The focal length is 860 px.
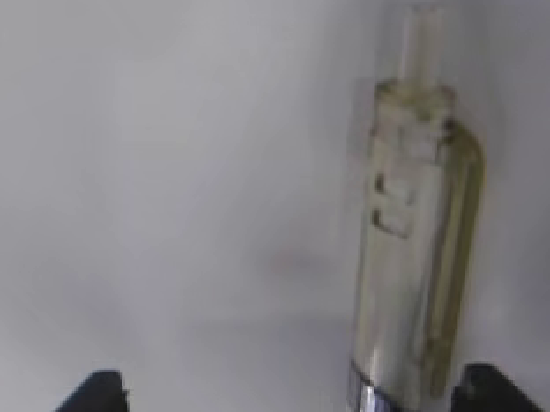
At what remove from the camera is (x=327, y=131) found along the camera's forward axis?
12.5 centimetres

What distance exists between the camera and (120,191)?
13.5 cm

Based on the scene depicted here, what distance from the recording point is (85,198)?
13.7 centimetres

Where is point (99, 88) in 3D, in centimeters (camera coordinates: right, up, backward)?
(-2.6, 1.7, -13.0)

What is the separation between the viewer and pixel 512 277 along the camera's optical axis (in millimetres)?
128

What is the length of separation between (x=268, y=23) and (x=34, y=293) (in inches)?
2.40

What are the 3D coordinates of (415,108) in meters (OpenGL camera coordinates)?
(0.019, 0.013, -0.117)

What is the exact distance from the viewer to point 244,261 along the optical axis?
0.444 ft

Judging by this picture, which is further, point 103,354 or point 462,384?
point 103,354

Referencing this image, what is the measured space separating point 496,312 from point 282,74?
48 mm

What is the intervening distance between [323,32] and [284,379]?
57 mm

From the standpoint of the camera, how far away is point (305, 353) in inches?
5.48

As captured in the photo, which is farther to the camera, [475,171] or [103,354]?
[103,354]

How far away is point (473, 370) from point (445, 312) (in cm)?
1.5

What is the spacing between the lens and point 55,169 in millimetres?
136

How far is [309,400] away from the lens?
0.467 ft

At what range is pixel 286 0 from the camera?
4.70 inches

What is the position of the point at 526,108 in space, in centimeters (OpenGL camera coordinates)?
(3.5, 1.3, -11.8)
